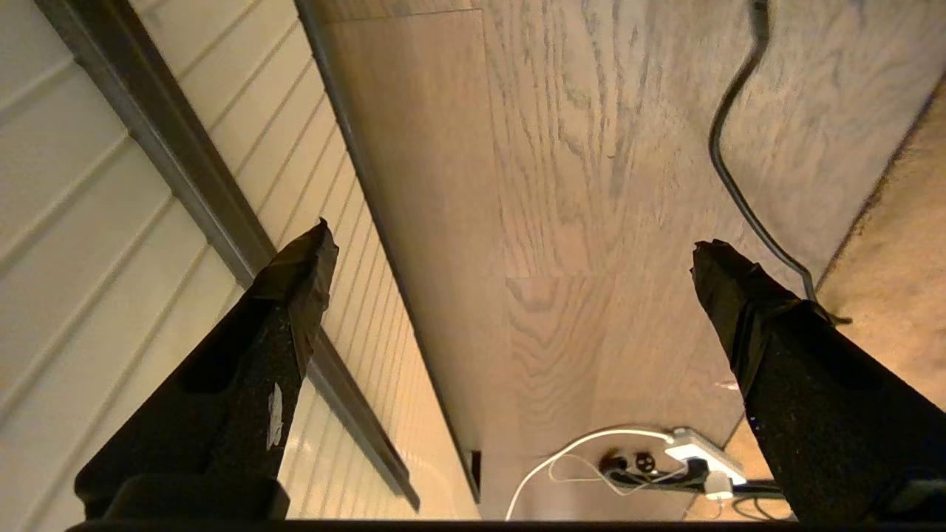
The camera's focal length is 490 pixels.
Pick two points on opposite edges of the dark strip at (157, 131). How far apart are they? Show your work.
Physical size ≈ 1.9 cm
Opposite edges: (140, 144), (191, 108)
Apparent size = √((191 − 140)² + (144 − 108)²) = 62 px
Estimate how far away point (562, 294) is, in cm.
58.8
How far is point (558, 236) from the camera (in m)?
0.517
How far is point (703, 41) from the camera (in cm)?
36.0
